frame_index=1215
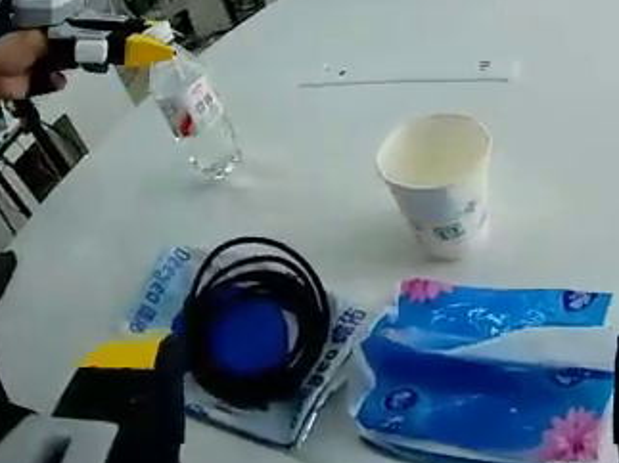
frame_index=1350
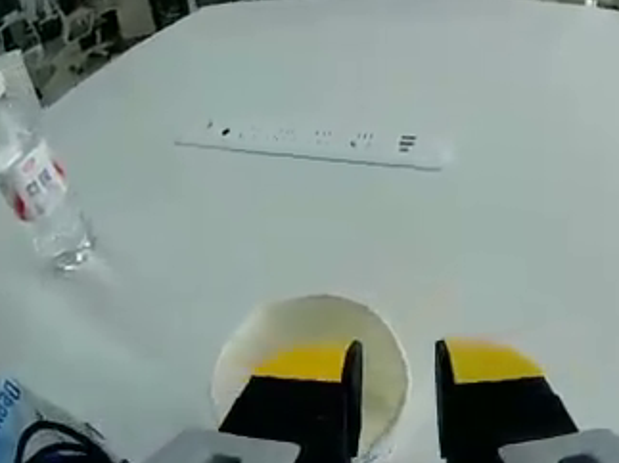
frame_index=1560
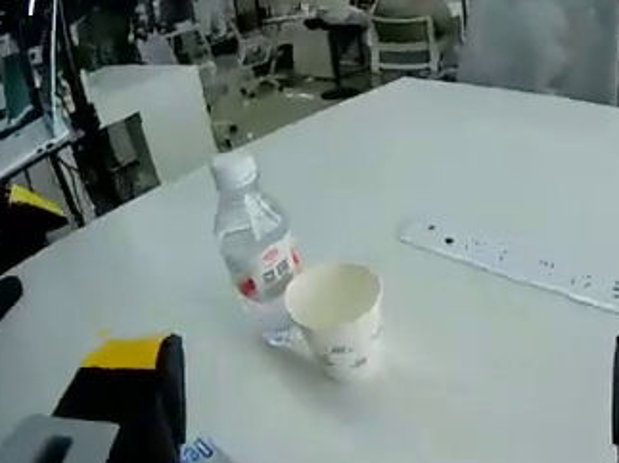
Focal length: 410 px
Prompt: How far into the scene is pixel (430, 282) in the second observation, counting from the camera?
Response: Looking through the camera, pixel (430, 282) in the second observation is about 25.9 centimeters away.

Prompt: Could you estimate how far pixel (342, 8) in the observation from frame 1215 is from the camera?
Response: Pixel (342, 8) in the observation from frame 1215 lies at roughly 78.0 centimeters from the camera.

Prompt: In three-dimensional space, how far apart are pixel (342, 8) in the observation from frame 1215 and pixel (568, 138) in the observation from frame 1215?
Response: A straight line from pixel (342, 8) in the observation from frame 1215 to pixel (568, 138) in the observation from frame 1215 would be 64.7 centimeters long.

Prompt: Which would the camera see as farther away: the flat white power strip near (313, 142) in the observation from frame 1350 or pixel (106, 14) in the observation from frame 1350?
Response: Of the flat white power strip near (313, 142) in the observation from frame 1350 and pixel (106, 14) in the observation from frame 1350, the camera is farther from pixel (106, 14) in the observation from frame 1350.

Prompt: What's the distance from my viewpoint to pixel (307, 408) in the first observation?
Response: The depth at pixel (307, 408) in the first observation is 22.7 centimeters.

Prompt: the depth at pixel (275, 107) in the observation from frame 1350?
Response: The camera sees pixel (275, 107) in the observation from frame 1350 at a depth of 46.6 centimeters.

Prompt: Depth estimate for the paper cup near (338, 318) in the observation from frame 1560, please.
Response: The estimated depth of the paper cup near (338, 318) in the observation from frame 1560 from the camera is 29.4 centimeters.

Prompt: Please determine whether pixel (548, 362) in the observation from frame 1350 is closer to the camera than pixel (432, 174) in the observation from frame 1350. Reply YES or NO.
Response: YES

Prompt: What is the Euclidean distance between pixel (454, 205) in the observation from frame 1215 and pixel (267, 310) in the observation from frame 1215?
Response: distance from pixel (454, 205) in the observation from frame 1215 to pixel (267, 310) in the observation from frame 1215 is roughly 16.2 centimeters

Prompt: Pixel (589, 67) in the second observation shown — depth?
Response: The distance from the camera to pixel (589, 67) in the second observation shown is 42.7 centimeters.

